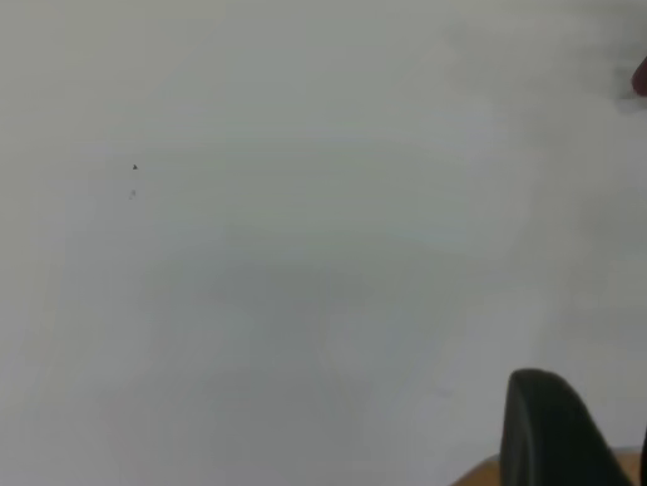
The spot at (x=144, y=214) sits 53.9 cm from the camera.
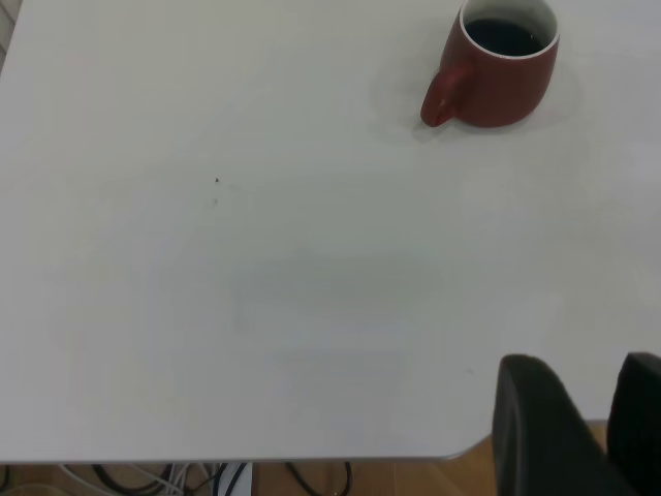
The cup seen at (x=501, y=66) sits 49.6 cm from the camera.
